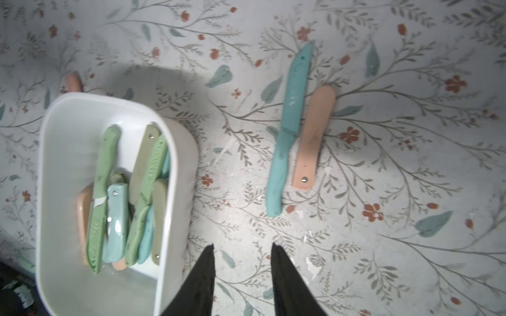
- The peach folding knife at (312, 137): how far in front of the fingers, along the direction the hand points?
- Roughly 10.5 cm.
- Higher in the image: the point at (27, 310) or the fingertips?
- The fingertips.
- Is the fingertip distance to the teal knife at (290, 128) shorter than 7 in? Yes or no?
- Yes.
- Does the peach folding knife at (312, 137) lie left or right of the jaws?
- Right.
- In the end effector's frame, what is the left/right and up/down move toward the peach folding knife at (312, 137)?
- 6.5 cm right and 2.4 cm up.
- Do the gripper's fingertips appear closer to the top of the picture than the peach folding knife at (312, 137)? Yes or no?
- No.
